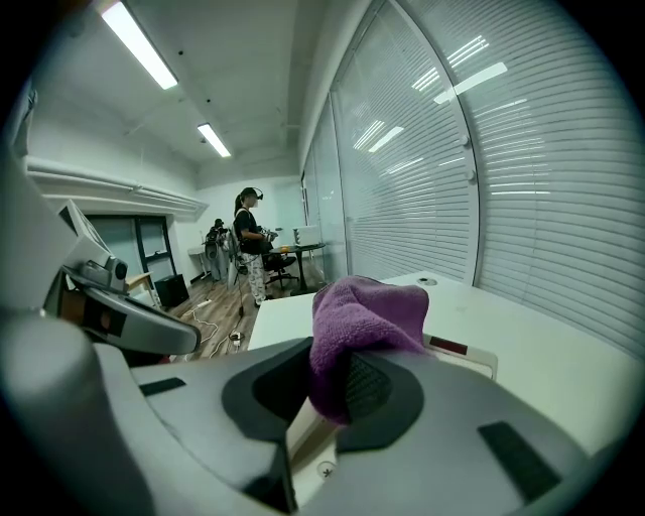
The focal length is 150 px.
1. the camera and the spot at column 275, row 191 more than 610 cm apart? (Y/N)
N
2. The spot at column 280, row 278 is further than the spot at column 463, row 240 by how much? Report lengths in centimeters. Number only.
227.9
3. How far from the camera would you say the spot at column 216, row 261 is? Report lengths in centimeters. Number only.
315.9
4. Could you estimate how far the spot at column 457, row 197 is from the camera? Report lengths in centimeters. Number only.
37.5
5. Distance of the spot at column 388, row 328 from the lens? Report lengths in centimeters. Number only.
7.7
